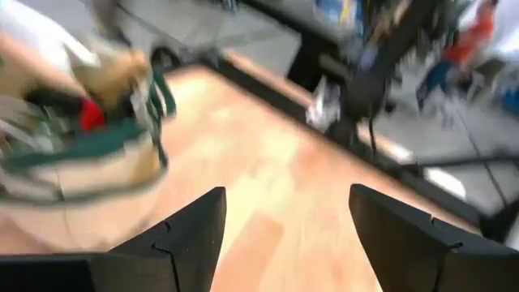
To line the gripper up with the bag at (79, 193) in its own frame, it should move 13.5cm to the left and 3.5cm down.
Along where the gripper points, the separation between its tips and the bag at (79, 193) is 6.1cm.
